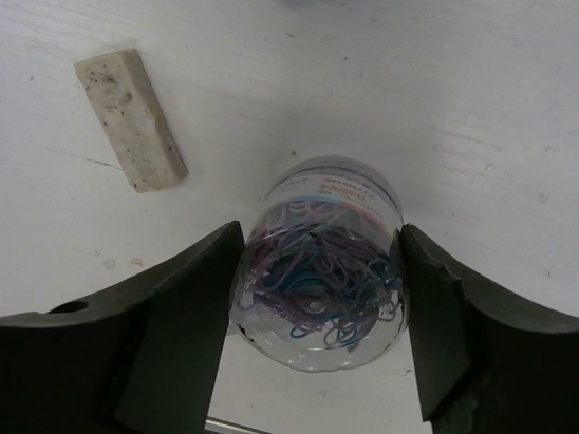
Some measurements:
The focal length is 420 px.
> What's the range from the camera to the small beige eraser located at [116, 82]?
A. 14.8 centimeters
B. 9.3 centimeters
A
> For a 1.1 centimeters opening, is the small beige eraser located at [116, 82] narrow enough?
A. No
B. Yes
A
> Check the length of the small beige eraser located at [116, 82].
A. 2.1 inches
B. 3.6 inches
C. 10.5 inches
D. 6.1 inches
A
